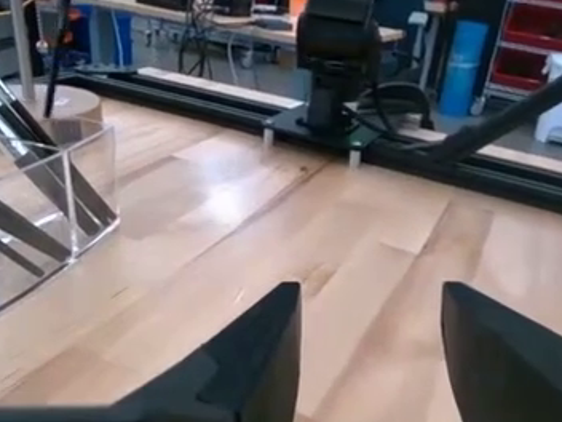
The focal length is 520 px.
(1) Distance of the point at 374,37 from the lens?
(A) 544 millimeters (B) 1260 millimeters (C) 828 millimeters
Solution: (A) 544 millimeters
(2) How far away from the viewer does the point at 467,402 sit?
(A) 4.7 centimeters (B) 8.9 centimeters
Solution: (B) 8.9 centimeters
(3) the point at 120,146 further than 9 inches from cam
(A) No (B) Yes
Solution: (B) Yes
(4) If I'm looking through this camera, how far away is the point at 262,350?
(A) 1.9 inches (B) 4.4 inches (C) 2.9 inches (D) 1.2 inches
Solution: (C) 2.9 inches
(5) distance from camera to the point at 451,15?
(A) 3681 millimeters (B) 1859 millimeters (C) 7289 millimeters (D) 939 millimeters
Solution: (A) 3681 millimeters
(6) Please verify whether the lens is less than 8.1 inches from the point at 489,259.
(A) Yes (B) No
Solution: (B) No
